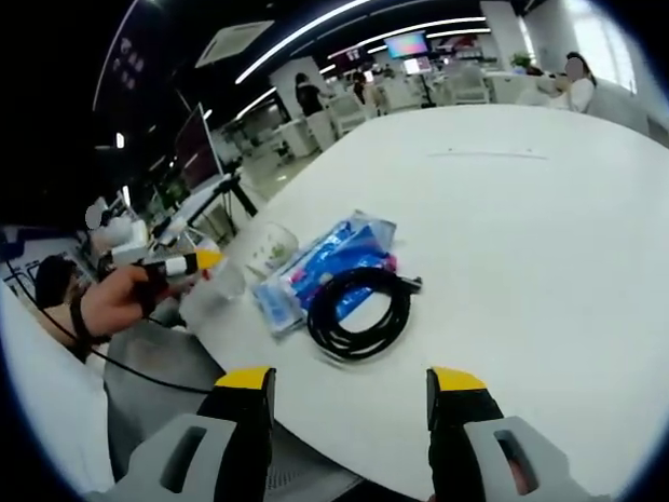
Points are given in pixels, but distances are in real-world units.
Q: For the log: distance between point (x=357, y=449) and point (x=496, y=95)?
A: 332 cm
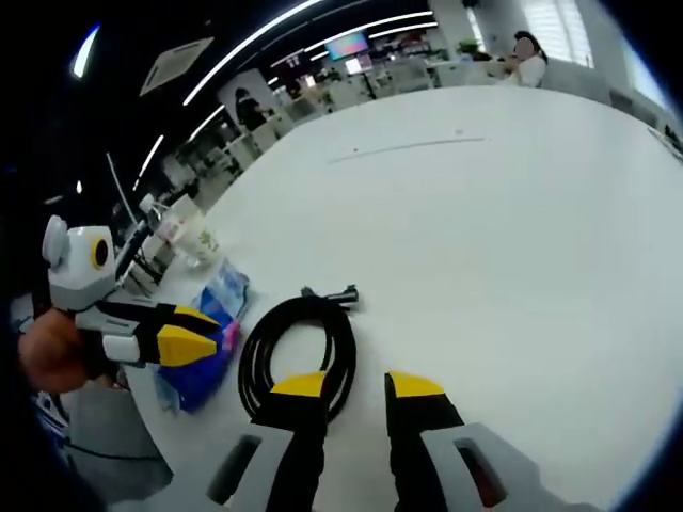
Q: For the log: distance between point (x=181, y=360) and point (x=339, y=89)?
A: 422 cm
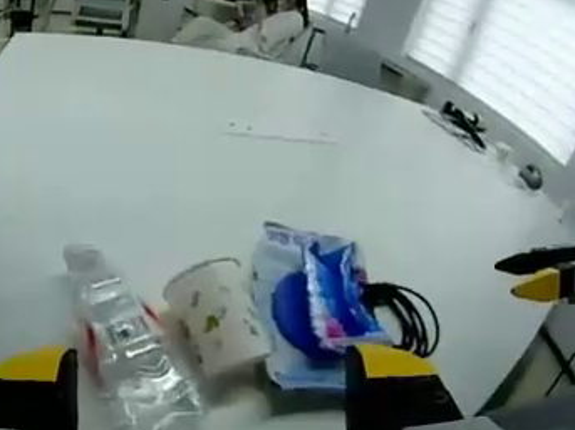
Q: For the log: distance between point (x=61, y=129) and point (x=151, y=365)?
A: 40 cm
